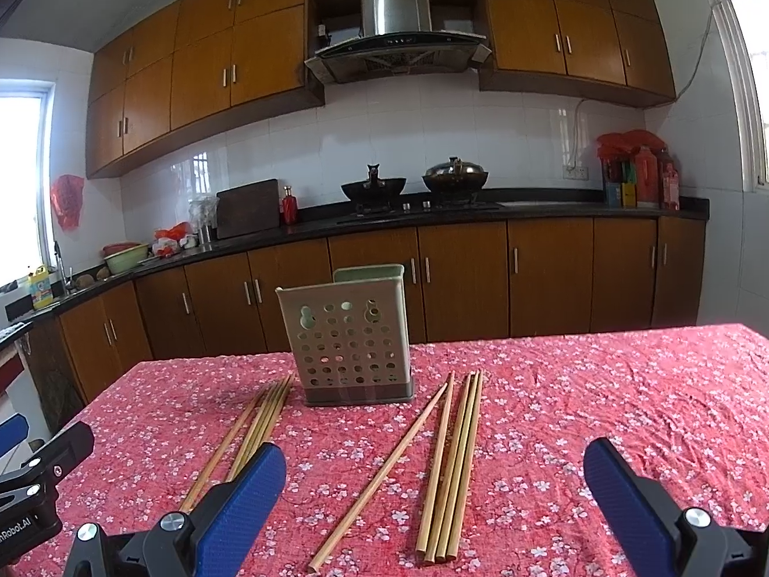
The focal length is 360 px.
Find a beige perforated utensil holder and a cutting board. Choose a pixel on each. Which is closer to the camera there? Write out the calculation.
Beige perforated utensil holder: at (347, 326), depth ≈ 35.7 cm
Cutting board: at (247, 208), depth ≈ 174.8 cm
Compare the depths: 35.7 < 174.8
Closer: beige perforated utensil holder
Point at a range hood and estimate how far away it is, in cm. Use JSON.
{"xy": [399, 42], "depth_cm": 118.5}
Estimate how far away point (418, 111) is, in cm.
169.2
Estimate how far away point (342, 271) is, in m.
0.39
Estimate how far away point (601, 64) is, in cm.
130.0
